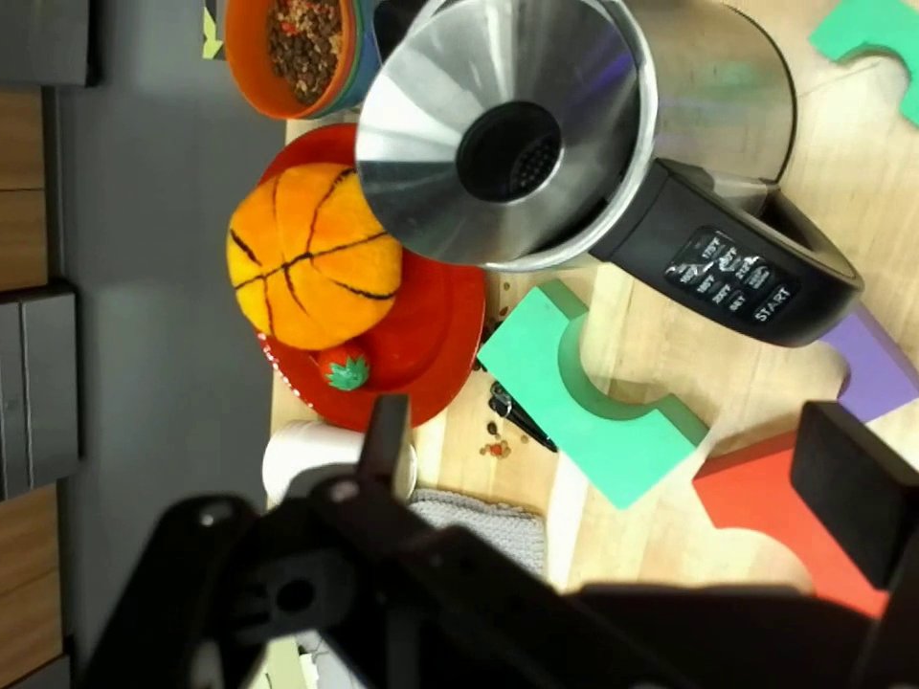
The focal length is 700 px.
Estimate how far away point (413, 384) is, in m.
0.58
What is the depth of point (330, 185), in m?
0.51
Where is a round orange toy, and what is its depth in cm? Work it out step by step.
Position in the image: (315, 256)
Edges: (262, 184), (357, 335)
Size in pixels = √((357 - 262)² + (335 - 184)²) = 178 px
Real size ≈ 13.3 cm
Depth = focal length · real size / size in pixels = 700 · 13.3 / 178 = 52.3 cm
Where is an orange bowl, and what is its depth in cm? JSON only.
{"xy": [264, 87], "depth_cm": 54.9}
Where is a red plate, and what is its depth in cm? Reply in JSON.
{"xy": [421, 345], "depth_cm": 57.9}
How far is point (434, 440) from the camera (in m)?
0.60
